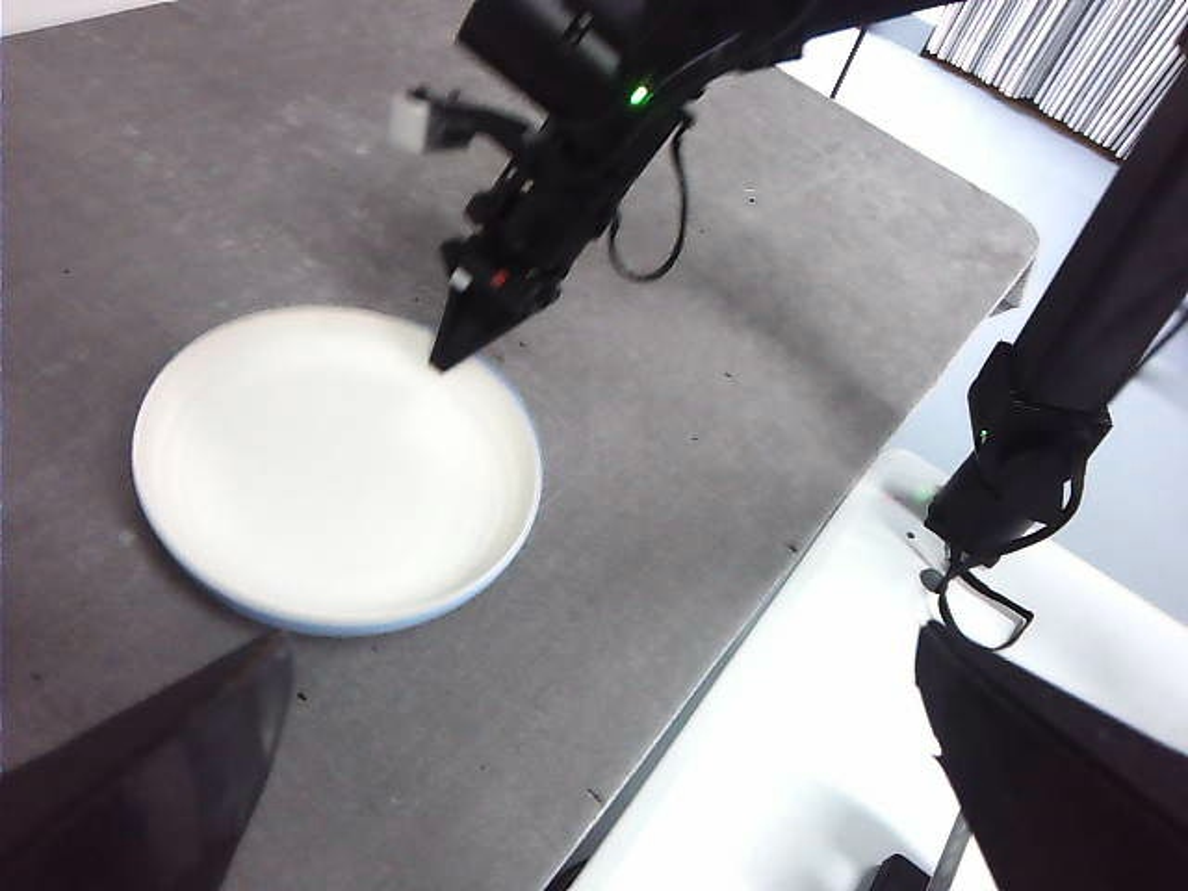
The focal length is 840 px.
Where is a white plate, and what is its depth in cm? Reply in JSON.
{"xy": [344, 487], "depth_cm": 50.2}
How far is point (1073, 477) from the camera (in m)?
0.531
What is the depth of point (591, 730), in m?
0.460
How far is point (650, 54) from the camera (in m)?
0.403
